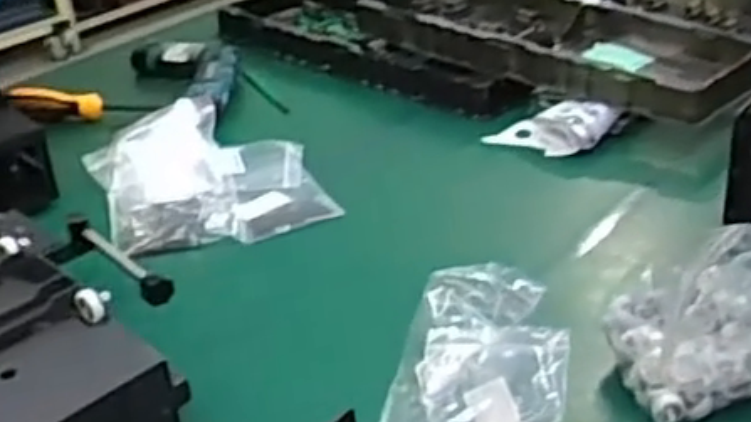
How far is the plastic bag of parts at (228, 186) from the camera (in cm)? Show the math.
Edges: (82, 158), (343, 214)
True span ≈ 25.8 cm
Span in pixels = √((343 - 82)² + (214 - 158)²) = 267 px
Focal length ≈ 1040 px
Depth = focal length × true span / span in pixels = 1040 × 25.8 / 267 = 100.5 cm
